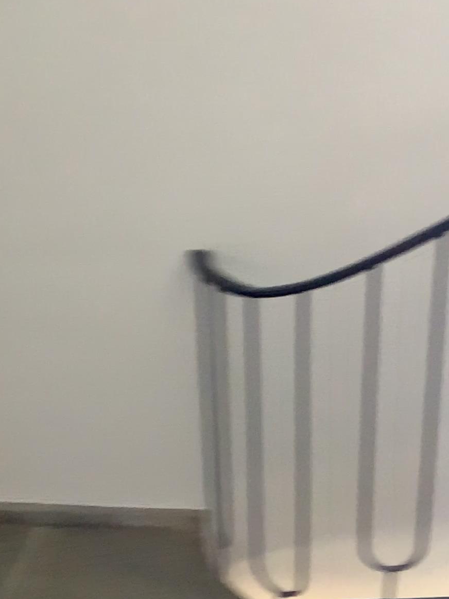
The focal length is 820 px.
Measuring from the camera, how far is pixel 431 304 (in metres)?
2.17

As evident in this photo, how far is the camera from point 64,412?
2391mm

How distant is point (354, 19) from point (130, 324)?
3.21 feet

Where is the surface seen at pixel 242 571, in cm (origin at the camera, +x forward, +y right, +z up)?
(254, 6, -85)

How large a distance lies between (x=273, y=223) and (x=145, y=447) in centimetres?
78

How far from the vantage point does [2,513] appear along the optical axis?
8.29 feet

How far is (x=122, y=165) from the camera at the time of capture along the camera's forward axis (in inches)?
83.0

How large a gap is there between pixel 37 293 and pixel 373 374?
0.95 meters

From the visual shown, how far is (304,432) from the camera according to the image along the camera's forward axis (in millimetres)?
2334

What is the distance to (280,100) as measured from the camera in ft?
6.59

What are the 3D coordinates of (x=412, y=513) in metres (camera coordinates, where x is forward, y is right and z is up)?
(2.37, 0.55, -0.62)

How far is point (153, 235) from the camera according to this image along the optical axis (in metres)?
2.17

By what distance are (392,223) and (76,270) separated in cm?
85

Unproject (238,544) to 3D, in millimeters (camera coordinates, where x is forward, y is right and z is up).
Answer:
(2507, 43, -752)

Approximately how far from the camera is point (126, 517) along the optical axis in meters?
2.51

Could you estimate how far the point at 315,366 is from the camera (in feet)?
7.44
